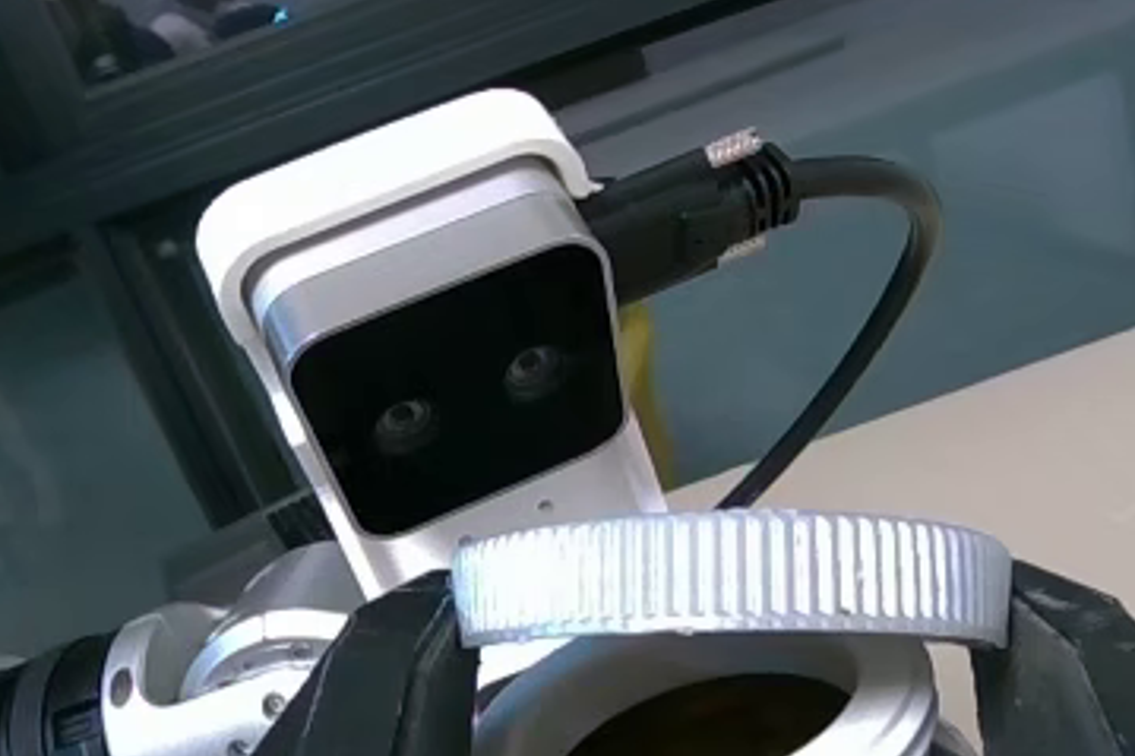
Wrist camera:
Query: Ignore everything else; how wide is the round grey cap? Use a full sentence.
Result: The breadth of the round grey cap is about 1.1 cm.
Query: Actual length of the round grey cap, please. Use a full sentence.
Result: A ruler laid along the round grey cap would read about 5.4 cm.
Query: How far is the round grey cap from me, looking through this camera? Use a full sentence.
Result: From the lens, the round grey cap is about 11.5 cm away.
